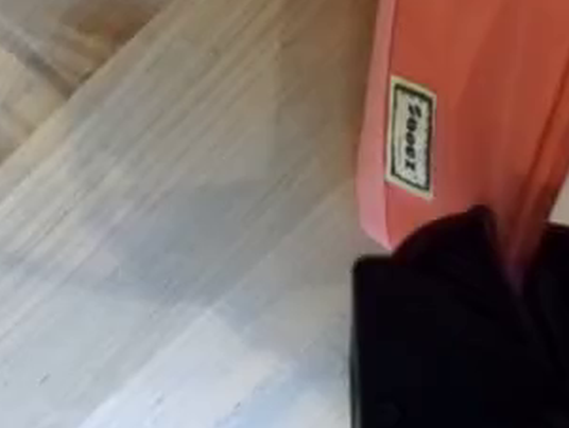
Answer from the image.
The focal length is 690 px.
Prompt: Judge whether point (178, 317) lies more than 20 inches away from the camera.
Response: nope

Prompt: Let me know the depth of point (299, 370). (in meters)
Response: 0.298

